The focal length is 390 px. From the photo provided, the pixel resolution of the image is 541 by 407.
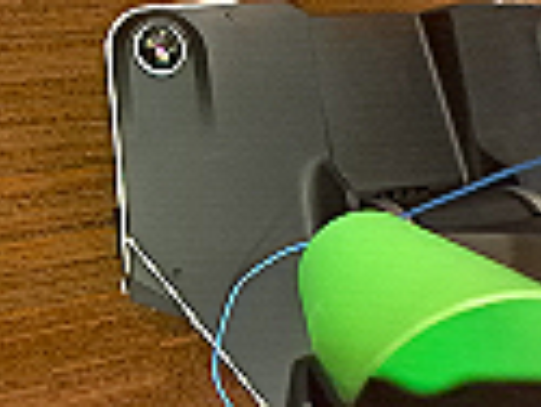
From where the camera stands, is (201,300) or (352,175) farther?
(352,175)

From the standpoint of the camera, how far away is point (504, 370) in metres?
0.135

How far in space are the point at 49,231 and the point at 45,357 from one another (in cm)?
21.2

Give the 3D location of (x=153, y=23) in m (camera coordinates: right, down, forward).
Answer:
(-0.121, -0.186, 0.400)

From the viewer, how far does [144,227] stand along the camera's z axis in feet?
1.281

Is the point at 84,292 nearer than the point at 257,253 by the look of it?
No

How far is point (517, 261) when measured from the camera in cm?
25.5

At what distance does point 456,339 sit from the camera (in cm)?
15.3

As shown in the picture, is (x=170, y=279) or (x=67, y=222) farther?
(x=67, y=222)

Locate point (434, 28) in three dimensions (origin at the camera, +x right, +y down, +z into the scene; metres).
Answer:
(0.213, -0.229, 0.523)

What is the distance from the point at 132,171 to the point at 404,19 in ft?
1.347

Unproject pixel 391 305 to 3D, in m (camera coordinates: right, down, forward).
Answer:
(0.033, 0.028, 0.110)

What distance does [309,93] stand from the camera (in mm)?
445

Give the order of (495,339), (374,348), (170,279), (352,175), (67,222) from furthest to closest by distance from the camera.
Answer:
(67,222)
(352,175)
(170,279)
(495,339)
(374,348)

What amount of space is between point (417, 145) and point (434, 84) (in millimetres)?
90

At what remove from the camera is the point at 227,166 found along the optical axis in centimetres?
41.5

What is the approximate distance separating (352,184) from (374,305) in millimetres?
370

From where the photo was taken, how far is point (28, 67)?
0.629 meters

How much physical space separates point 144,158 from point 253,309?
19.1cm

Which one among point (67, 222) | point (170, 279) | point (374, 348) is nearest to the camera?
point (374, 348)

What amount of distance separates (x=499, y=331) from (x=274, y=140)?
0.318 meters

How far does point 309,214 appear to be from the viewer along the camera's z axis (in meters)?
0.424

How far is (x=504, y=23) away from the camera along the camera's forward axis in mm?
521
